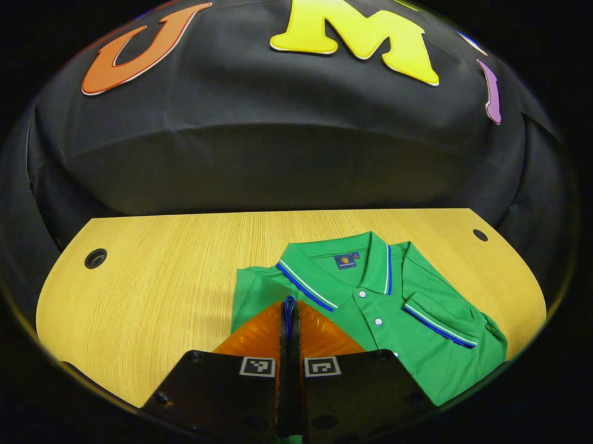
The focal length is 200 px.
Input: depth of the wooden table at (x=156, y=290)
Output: about 7.0 in
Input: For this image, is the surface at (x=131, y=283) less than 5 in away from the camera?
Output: no
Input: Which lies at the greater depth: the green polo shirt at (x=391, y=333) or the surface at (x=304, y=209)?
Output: the surface at (x=304, y=209)
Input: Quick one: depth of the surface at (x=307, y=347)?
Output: about 3.2 in
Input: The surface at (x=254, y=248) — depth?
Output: about 10.3 in
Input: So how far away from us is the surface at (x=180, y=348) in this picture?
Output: about 4.8 in
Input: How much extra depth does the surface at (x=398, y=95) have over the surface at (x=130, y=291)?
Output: about 2.6 in
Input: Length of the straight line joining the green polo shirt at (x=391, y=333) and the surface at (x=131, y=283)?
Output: about 12.4 in
